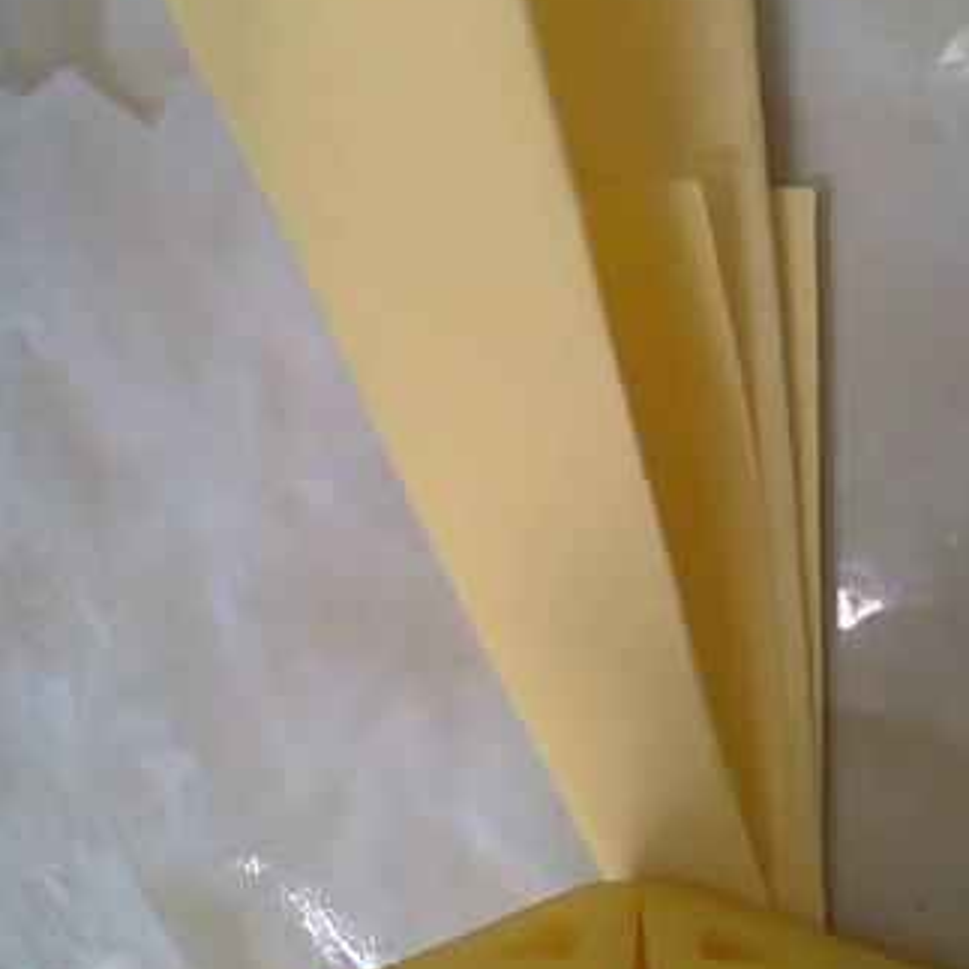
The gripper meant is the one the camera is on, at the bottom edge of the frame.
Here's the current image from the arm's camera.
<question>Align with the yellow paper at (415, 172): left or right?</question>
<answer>Hmm, left.</answer>
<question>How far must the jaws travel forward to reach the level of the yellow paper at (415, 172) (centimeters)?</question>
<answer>About 1.5 cm, forward only.</answer>
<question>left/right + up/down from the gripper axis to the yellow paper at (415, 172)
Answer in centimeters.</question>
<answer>Go 1.7 cm to the left and 5.7 cm up.</answer>
